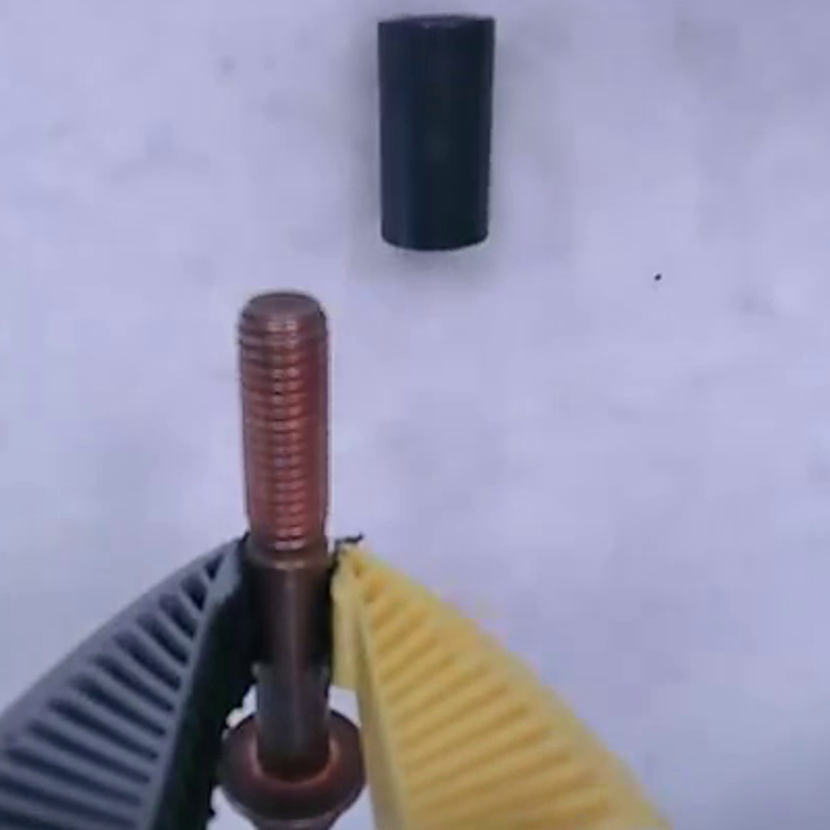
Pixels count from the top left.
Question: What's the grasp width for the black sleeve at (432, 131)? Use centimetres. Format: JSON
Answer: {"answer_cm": 1.8}

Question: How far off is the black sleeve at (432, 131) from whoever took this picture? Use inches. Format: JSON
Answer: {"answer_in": 5.7}

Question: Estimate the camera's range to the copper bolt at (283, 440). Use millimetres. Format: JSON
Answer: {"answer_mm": 105}

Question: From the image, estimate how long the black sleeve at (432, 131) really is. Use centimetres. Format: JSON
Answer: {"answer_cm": 3.5}

